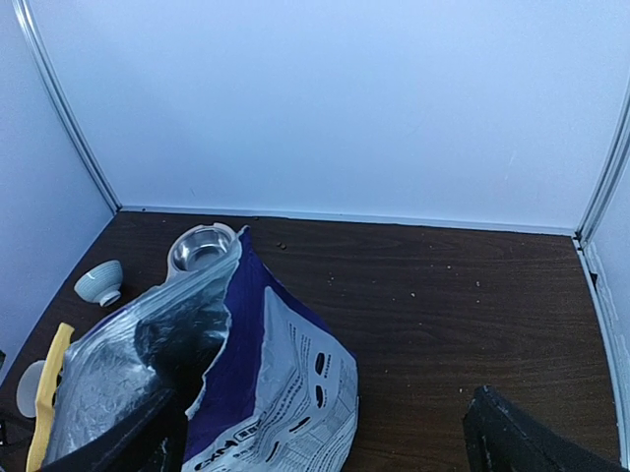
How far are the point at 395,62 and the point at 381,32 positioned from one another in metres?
0.051

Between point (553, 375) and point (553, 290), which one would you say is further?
point (553, 290)

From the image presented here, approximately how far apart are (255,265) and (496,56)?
1.521 feet

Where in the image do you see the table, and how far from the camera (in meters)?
(443,285), 0.514 meters

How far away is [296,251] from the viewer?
0.617 m

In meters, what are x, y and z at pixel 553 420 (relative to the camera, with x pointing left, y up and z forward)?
(-0.311, -0.249, 0.320)

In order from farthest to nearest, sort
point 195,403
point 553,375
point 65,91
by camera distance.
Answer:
point 65,91 → point 553,375 → point 195,403

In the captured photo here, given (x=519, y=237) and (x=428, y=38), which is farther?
(x=519, y=237)

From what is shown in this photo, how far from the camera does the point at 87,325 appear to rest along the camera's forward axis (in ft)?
1.773

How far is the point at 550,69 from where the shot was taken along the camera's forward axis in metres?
0.386

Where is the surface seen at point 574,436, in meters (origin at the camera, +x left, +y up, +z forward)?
(-0.336, -0.268, 0.294)

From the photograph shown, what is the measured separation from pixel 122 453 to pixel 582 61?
2.065 ft

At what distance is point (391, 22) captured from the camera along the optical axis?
0.414 m

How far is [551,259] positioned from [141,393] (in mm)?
637

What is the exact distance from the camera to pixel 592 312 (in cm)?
41.6

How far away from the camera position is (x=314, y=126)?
566mm

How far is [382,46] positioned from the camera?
0.444m

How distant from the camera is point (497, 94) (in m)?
0.444
